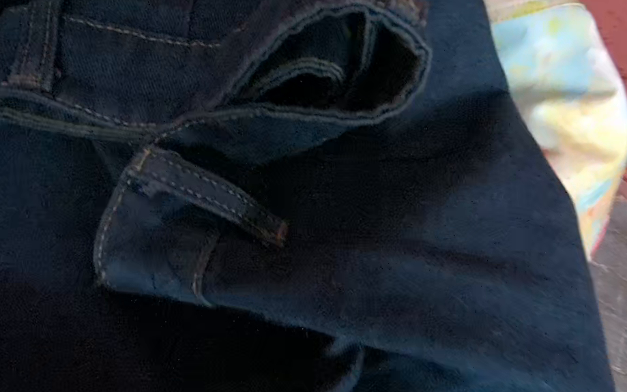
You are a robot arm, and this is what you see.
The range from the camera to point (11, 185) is 18.9 cm.
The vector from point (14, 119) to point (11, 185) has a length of 2.4 cm.
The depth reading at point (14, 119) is 19.1 cm.
